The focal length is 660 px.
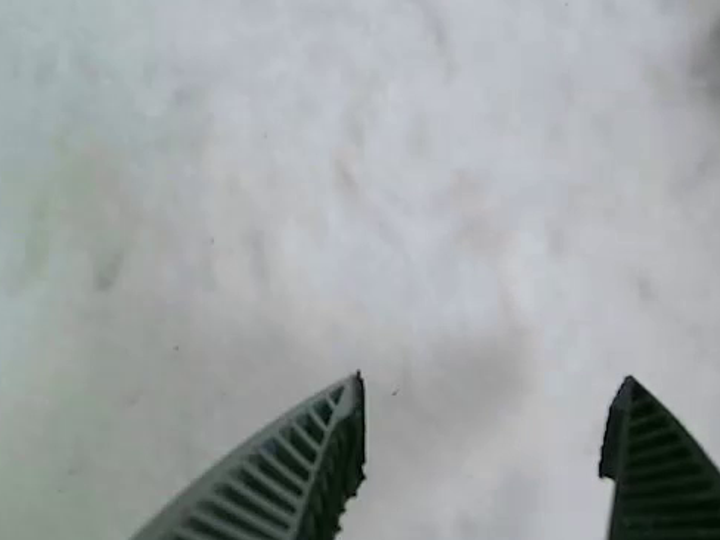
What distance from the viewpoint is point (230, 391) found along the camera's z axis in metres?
0.172

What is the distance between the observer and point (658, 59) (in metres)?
0.152

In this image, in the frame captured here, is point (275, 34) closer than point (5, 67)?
Yes

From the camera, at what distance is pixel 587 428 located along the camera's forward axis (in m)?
0.147

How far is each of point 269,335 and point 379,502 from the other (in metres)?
0.049

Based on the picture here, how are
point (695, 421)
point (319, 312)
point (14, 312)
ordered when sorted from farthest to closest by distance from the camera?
point (14, 312), point (319, 312), point (695, 421)

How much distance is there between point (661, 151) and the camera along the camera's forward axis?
0.150m

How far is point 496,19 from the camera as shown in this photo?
0.164m

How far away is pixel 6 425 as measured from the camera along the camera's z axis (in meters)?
0.189

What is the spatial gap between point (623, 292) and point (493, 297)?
0.096 ft

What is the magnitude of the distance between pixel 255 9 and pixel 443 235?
0.267 feet

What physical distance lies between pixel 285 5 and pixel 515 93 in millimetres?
67

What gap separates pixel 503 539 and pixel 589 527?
19mm

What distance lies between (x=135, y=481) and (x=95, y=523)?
15 mm

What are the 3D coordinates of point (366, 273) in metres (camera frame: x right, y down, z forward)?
(0.002, 0.001, 0.166)

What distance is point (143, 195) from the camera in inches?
7.32

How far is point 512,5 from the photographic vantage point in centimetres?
16.4

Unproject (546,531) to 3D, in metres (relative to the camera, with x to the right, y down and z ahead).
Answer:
(0.042, 0.059, 0.147)

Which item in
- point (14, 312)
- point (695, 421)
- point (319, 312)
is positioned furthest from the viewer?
point (14, 312)

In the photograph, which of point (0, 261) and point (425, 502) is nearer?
point (425, 502)

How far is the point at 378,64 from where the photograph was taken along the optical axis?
0.563 feet

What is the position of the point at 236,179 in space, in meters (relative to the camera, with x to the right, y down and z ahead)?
(-0.032, -0.024, 0.179)

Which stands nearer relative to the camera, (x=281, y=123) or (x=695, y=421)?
(x=695, y=421)
